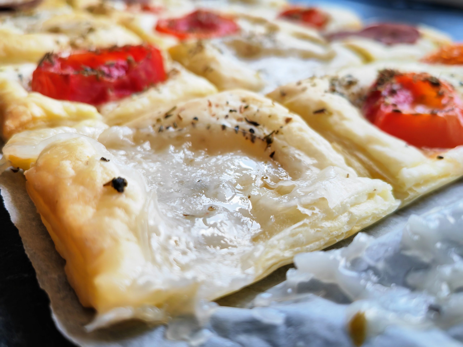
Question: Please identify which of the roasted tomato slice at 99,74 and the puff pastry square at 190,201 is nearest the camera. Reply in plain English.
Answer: The puff pastry square is nearer.

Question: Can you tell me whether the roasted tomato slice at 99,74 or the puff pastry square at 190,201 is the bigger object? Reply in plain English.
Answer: my pick is the puff pastry square

